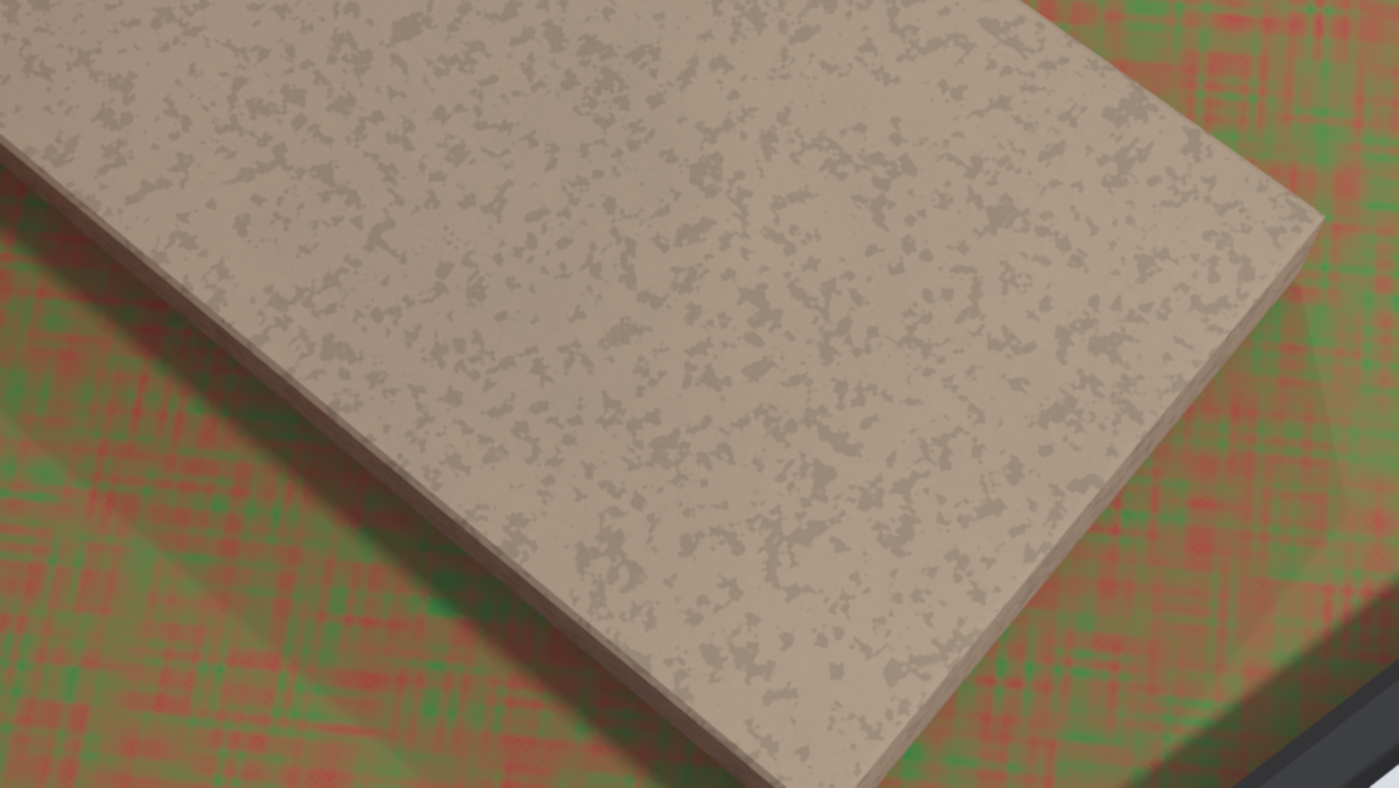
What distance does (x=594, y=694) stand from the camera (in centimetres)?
30.5

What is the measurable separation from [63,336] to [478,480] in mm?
68

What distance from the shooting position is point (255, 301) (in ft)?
0.992

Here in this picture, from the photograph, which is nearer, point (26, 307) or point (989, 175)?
point (989, 175)

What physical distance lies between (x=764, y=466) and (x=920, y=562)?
0.071ft

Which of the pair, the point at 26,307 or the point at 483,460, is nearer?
the point at 483,460

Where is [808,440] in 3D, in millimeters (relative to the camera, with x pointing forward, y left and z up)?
(293, -13, -6)

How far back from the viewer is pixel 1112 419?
29.2cm

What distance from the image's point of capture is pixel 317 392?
29.8 centimetres

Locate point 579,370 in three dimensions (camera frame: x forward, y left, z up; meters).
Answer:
(0.297, 0.015, 0.003)

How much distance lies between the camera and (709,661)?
0.935 ft

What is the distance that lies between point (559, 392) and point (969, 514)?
5.1cm

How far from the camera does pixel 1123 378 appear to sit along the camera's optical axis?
0.962 feet

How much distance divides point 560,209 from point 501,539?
4.2 centimetres

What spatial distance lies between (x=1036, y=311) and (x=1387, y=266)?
5.3cm

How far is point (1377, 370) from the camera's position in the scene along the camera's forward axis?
313mm

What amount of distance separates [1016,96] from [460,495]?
8.5 cm

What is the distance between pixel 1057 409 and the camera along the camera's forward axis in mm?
292

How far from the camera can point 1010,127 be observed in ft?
0.998

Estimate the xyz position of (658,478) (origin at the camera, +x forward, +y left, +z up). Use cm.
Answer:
(29.2, 0.5, -1.0)
